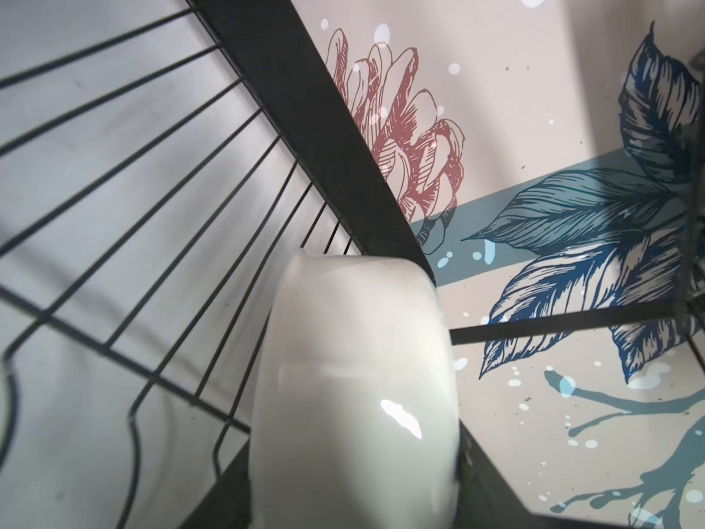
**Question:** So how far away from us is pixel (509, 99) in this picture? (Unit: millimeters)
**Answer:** That's 291mm.

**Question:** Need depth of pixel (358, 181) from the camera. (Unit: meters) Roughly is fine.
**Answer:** It's roughly 0.21m from the lens.

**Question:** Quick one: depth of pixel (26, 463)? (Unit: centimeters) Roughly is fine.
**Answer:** 9cm, roughly.

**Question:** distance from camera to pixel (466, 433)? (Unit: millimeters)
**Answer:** That's 84mm.

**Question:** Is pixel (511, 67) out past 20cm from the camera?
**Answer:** Yes

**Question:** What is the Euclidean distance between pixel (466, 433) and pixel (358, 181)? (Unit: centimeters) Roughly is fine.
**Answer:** Somewhere around 16cm.

